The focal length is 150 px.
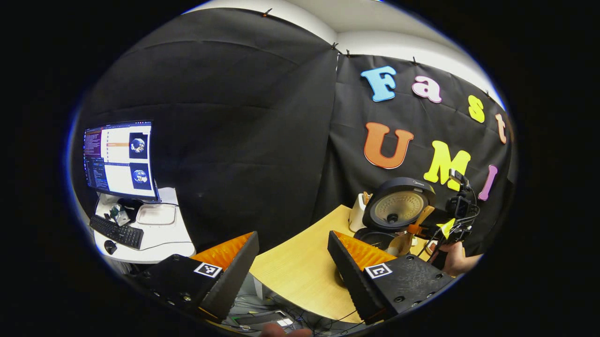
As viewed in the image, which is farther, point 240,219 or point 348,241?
point 240,219

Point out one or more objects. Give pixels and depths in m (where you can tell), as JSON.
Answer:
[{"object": "keyboard", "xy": [116, 231]}, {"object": "wooden table", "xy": [295, 276], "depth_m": 0.351}, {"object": "wooden spoon", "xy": [403, 243]}, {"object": "rice cooker", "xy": [398, 210], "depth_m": 0.386}, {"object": "monitor", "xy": [120, 158]}]

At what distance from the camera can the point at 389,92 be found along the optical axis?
742 millimetres

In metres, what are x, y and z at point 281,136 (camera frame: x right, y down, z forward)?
(-0.097, -0.214, 0.789)

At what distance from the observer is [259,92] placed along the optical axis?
0.626 meters

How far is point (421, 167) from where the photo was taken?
69.8 cm

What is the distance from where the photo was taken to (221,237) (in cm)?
73.6

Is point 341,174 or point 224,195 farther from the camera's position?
point 341,174

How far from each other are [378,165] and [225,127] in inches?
35.52

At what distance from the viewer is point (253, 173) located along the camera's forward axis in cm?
76.1

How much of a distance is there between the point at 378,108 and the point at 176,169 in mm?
1213

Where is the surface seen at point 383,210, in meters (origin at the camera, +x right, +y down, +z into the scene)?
(0.273, 0.145, 0.414)

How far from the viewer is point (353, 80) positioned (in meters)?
0.859

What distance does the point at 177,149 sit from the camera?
0.483 m

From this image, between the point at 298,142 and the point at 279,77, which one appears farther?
the point at 298,142

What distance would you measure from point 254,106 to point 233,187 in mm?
473

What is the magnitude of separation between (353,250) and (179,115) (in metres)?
0.729

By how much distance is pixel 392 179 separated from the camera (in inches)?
13.84
